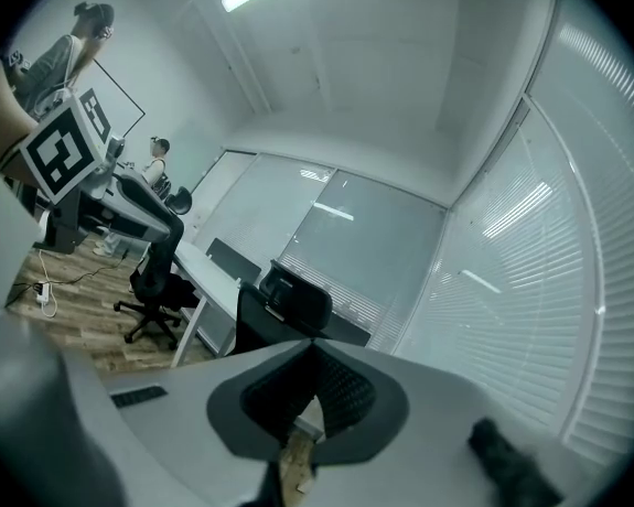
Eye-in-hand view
1. In this photo, does the chair at pixel 288,295 lie less than 20 centimeters from the point the shot was taken from? True or false?
False
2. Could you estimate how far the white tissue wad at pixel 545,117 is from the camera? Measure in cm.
Not in view
